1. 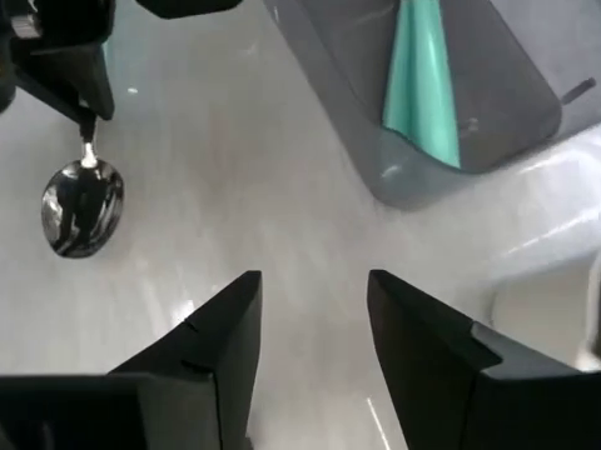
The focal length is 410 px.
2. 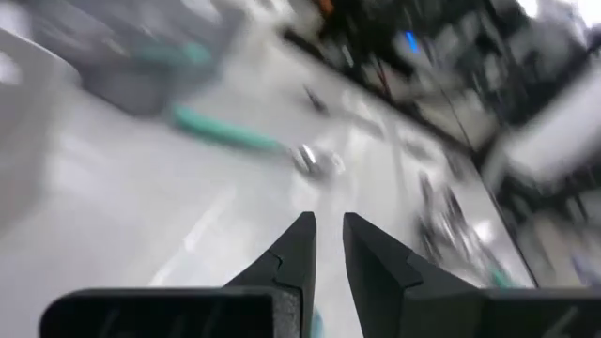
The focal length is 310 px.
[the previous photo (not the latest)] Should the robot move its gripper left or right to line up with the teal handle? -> right
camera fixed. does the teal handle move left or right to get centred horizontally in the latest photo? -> right
